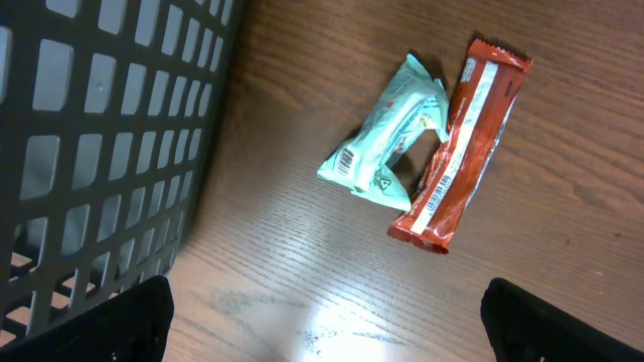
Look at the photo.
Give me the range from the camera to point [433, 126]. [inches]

9.5 inches

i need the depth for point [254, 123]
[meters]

0.306 meters

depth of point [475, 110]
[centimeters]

24.6 centimeters

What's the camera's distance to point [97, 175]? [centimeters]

15.6 centimeters

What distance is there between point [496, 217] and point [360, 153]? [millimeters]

139 millimeters

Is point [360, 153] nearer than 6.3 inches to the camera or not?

no

